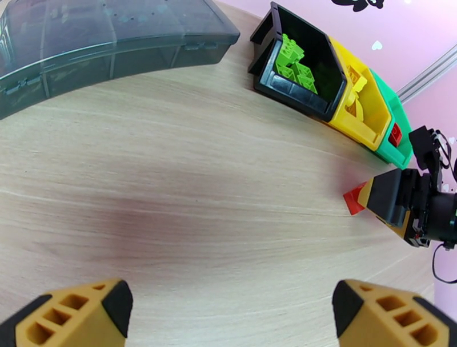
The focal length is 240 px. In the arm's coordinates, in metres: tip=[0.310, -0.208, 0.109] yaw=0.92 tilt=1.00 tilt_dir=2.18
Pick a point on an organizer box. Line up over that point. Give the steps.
Organizer box: pixel (103, 45)
Where the gripper would land: (177, 289)
Error right in the image ≈ -0.106 m
Error up in the image ≈ 0.180 m
Image right, in the arm's axes = (cos(yaw), sin(yaw)) = (cos(0.92), sin(0.92)) = (0.606, 0.796)
Image up, in the arm's axes = (-sin(yaw), cos(yaw)) = (-0.796, 0.606)
Move = error right × image right + error up × image up = -0.106 × (0.606, 0.796) + 0.180 × (-0.796, 0.606) = (-0.208, 0.025) m
Target = tip + move = (0.310, -0.208) + (-0.208, 0.025) = (0.102, -0.183) m
Distance to move = √((-0.208)² + 0.025²) = 0.209 m
Lined up already (within 0.02 m)? 0.209 ≥ 0.02, so no
